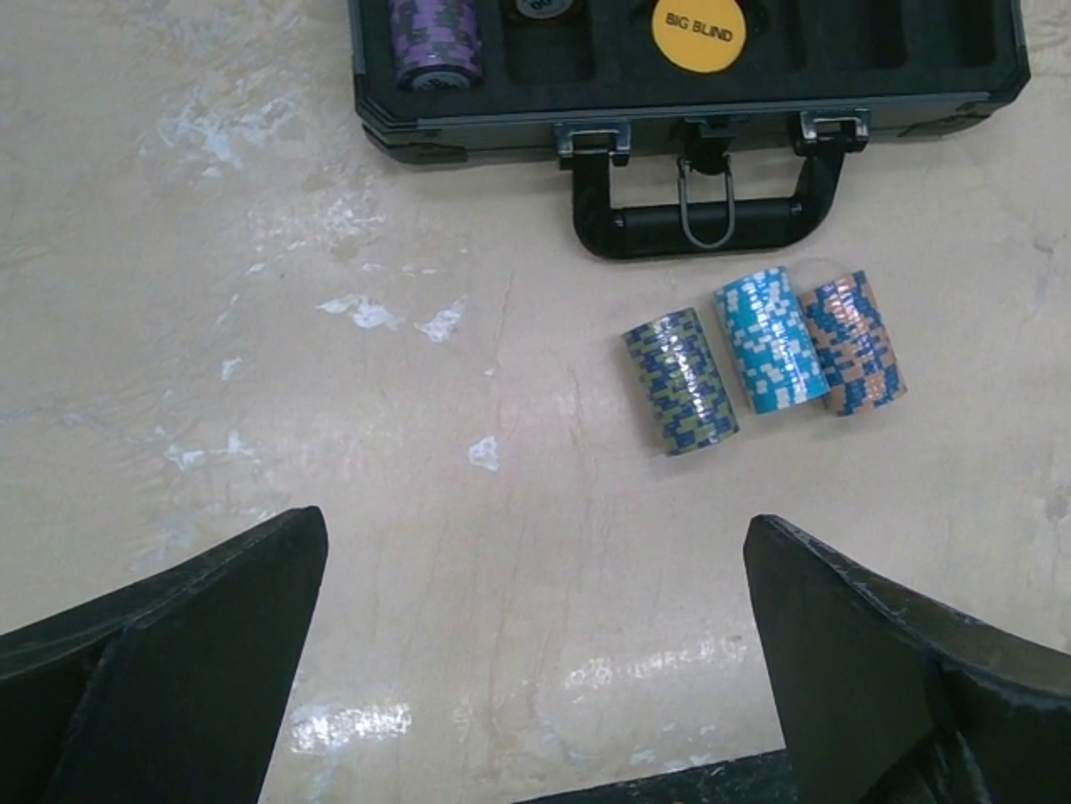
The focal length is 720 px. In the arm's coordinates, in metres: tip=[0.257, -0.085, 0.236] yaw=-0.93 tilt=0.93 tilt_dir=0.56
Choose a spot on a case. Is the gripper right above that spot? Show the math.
Case: pixel (859, 71)
Going straight down, the gripper lands at: (501, 488)
Gap right in the picture: about 0.179 m
Gap up in the picture: about 0.217 m
Picture right, in the arm's axes = (cos(yaw), sin(yaw)) = (cos(-0.93), sin(-0.93)) = (0.598, -0.802)
Picture up, in the arm's axes = (-sin(yaw), cos(yaw)) = (0.802, 0.598)
Move = gap right * picture right + gap up * picture up = 0.179 * (0.598, -0.802) + 0.217 * (0.802, 0.598) = (0.281, -0.014) m
Target = tip + move = (0.257, -0.085) + (0.281, -0.014) = (0.538, -0.099) m
Length of the move = sqrt(0.281^2 + (-0.014)^2) = 0.281 m
Lined up (within 0.02 m)? 0.281 >= 0.02, so no
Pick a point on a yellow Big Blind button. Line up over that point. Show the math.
Yellow Big Blind button: pixel (691, 41)
Going straight down, the gripper lands at: (501, 488)
Gap right in the picture: about 0.088 m
Gap up in the picture: about 0.222 m
Picture right, in the arm's axes = (cos(yaw), sin(yaw)) = (cos(-0.93), sin(-0.93)) = (0.598, -0.802)
Picture up, in the arm's axes = (-sin(yaw), cos(yaw)) = (0.802, 0.598)
Move = gap right * picture right + gap up * picture up = 0.088 * (0.598, -0.802) + 0.222 * (0.802, 0.598) = (0.231, 0.062) m
Target = tip + move = (0.257, -0.085) + (0.231, 0.062) = (0.488, -0.023) m
Length of the move = sqrt(0.231^2 + 0.062^2) = 0.239 m
Lined up before the move (within 0.02 m)? 0.239 >= 0.02, so no
